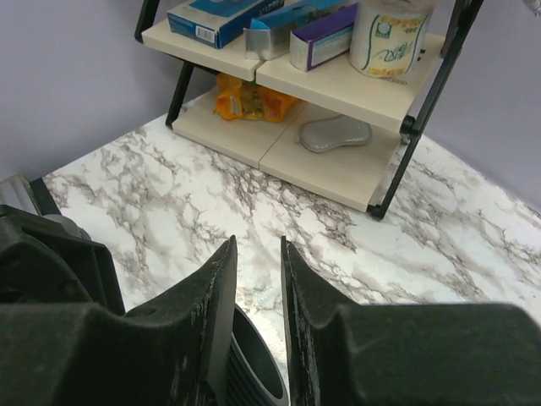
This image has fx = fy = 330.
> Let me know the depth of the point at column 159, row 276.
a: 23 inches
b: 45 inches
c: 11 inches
a
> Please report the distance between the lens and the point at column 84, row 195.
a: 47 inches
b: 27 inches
b
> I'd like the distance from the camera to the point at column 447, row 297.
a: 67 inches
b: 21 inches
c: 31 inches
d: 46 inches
b
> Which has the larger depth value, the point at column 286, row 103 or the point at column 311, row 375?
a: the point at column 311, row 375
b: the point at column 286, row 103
b
